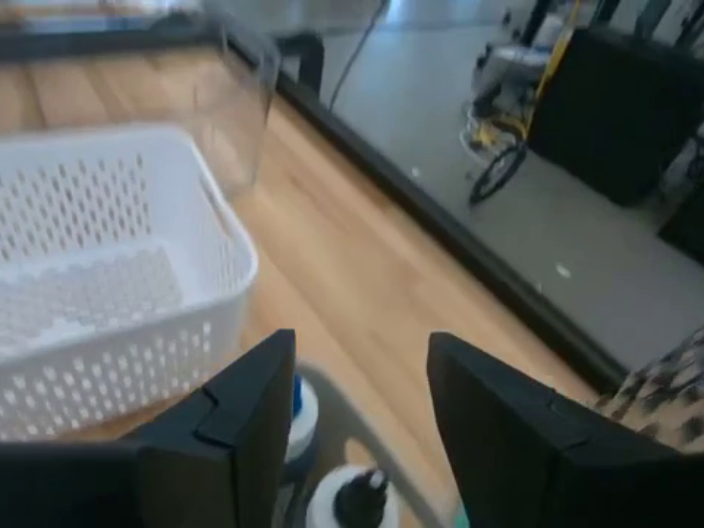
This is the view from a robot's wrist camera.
Prompt: Roughly how far is point (430, 170) from the white perforated basket @ (35, 294) in the actual scene?
(A) 4.69 metres
(B) 3.04 metres
(C) 1.98 metres
Response: (C) 1.98 metres

Prompt: How far is point (688, 173) from where the picture was taken?
(A) 1.07 metres
(B) 2.26 metres
Response: (B) 2.26 metres

Prompt: So how far away from us is the white perforated basket @ (35, 294) in this picture?
(A) 0.28 metres
(B) 0.41 metres
Response: (A) 0.28 metres

Prompt: So which is further, point (525, 121) or point (430, 170)?
(A) point (525, 121)
(B) point (430, 170)
Response: (A) point (525, 121)

Prompt: Point (147, 408) and point (467, 46): which one is nearer to the camera?
(A) point (467, 46)
(B) point (147, 408)
Response: (B) point (147, 408)

Prompt: Find the distance between point (492, 145) and the camera.
(A) 0.78 metres
(B) 1.34 metres
(C) 0.45 metres
(D) 2.32 metres
Response: (D) 2.32 metres

